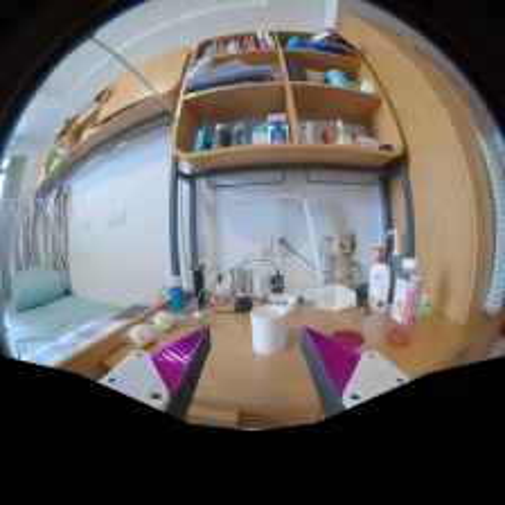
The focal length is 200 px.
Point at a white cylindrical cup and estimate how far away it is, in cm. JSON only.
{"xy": [269, 330], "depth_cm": 35.5}
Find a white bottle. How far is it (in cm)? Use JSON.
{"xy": [379, 287], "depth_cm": 53.0}
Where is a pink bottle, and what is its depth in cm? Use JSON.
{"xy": [406, 291], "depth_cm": 28.3}
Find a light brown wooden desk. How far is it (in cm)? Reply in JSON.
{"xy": [237, 379], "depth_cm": 28.7}
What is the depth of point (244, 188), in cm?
79.1
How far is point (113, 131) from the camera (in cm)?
68.7
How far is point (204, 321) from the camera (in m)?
0.540
